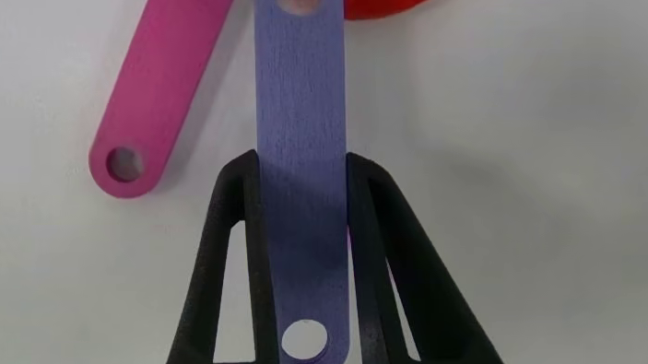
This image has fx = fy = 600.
Which is farther out, the spot at pixel <367, 249> or the spot at pixel <595, 82>? Answer in a sentence. Answer: Between the spot at pixel <595, 82> and the spot at pixel <367, 249>, the one that lies farther from the camera is the spot at pixel <595, 82>.
What's the 3D distance the short purple plastic strip @ <300, 102> to the pink strip @ <184, 28>? Answer in a sentence. Answer: The distance separating the short purple plastic strip @ <300, 102> and the pink strip @ <184, 28> is roughly 4.0 centimeters.
What is the Euclidean distance between the spot at pixel <530, 111> and the spot at pixel <190, 112>? Answer in a sentence. Answer: From the spot at pixel <530, 111> to the spot at pixel <190, 112> it is 8.6 centimeters.
Say how far the spot at pixel <618, 252> is from the spot at pixel <595, 82>. Answer in a sentence. Answer: The vector from the spot at pixel <618, 252> to the spot at pixel <595, 82> has a length of 4.5 centimeters.
Now find how far the spot at pixel <560, 290> is from the spot at pixel <371, 304>. Answer in a sentence. Answer: Going straight from the spot at pixel <371, 304> to the spot at pixel <560, 290> covers 8.9 centimeters.
I'd like to know which is nearer the camera: the short purple plastic strip @ <300, 102> or the spot at pixel <618, 252>. Answer in a sentence. Answer: Between the short purple plastic strip @ <300, 102> and the spot at pixel <618, 252>, the one that comes first in depth is the short purple plastic strip @ <300, 102>.
Depth of the spot at pixel <530, 111> minus depth of the spot at pixel <371, 304>? Answer in a sentence. Answer: Seen from the camera, the spot at pixel <530, 111> lies further off than the spot at pixel <371, 304> by about 6.5 centimeters.
What depth does the camera see the pink strip @ <184, 28> at? Answer in a sentence. Answer: From where the picture was taken, the pink strip @ <184, 28> is about 13.7 centimeters away.
